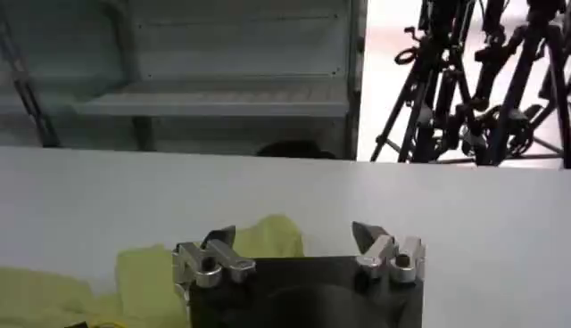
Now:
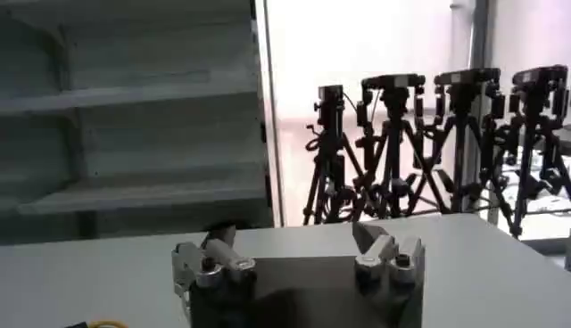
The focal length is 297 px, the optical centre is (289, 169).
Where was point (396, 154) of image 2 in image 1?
[525, 75]
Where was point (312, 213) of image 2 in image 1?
[389, 143]
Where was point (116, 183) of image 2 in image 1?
[171, 88]
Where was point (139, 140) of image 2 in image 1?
[195, 39]
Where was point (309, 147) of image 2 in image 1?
[399, 60]
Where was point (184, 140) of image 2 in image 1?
[245, 41]
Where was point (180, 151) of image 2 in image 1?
[241, 56]
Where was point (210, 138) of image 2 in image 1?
[276, 41]
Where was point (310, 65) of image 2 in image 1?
out of view
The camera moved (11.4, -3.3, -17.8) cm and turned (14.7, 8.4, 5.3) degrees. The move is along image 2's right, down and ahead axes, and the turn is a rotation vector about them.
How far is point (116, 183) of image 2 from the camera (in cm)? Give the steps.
Match in image 1: (171, 88)
Lens distortion: small
Without the rotation = (171, 88) rotated by (-14.7, -8.4, -5.3) degrees = (118, 177)
Parallax in y = 177 - 183 = -6 px, too small to triangulate
Estimated depth: about 126.7 cm
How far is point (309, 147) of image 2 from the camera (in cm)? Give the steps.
Match in image 1: (399, 60)
Lens distortion: small
Without the rotation = (399, 60) rotated by (-14.7, -8.4, -5.3) degrees = (341, 136)
Parallax in x = 341 - 309 = 32 px
Pixels from centre = 341 - 289 = 52 px
Depth = (focal length * move right - pixels from centre * move ahead) / parallax = (297 * 11.4 - 52 * (-17.8)) / 32 = (3385.8 - (-925.6)) / 32 = 4311.4 / 32 = 134.7 cm
